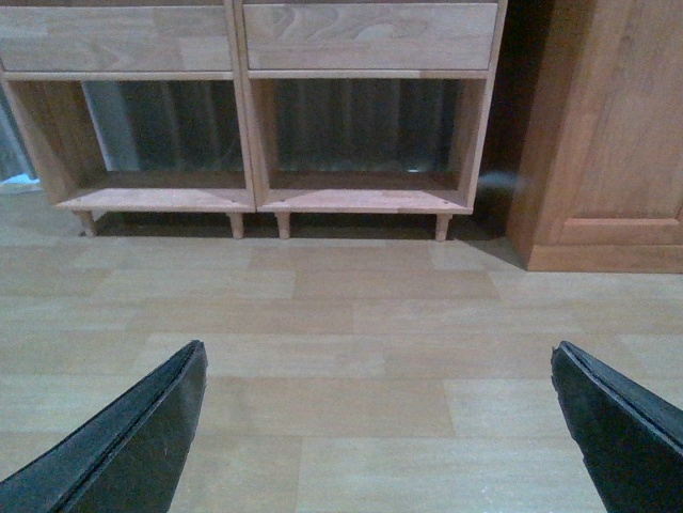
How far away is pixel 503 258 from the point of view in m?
1.16

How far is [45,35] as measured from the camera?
0.97 metres

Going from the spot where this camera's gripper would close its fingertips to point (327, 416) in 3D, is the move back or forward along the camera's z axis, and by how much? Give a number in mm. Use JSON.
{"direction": "forward", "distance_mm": 613}

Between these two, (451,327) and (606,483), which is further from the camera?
(451,327)

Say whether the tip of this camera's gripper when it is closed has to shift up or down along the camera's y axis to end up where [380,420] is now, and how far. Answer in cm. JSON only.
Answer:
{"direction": "down", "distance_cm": 24.2}

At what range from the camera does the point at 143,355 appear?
0.83 meters

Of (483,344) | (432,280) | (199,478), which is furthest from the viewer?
(432,280)

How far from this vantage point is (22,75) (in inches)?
40.14

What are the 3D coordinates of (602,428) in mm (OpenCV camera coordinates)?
(51, 33, 83)

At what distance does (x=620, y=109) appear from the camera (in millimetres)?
896

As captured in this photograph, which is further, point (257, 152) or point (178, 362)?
point (257, 152)

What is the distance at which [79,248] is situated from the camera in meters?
1.21

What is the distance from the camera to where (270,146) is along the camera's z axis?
4.254 feet

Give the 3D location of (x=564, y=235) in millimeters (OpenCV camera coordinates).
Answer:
(542, -63, 1031)

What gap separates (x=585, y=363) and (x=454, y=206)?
118.0 cm

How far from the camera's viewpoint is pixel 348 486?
0.61 metres

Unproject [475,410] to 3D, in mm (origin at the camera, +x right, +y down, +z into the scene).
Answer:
(228, 254, 721)

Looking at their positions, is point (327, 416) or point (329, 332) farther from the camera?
point (329, 332)

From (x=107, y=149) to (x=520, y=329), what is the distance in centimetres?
144.3

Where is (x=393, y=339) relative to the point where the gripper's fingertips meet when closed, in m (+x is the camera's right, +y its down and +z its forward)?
(0.098, 0.137, 0.775)

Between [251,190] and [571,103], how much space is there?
812mm

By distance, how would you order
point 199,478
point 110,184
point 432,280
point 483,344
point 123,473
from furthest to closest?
point 110,184 > point 432,280 > point 483,344 > point 199,478 > point 123,473

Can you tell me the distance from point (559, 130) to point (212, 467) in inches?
37.36

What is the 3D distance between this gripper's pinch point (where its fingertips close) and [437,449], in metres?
0.64

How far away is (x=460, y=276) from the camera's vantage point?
1.08 meters

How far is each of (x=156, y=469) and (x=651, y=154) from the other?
1158 mm

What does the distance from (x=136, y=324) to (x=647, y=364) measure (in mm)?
1039
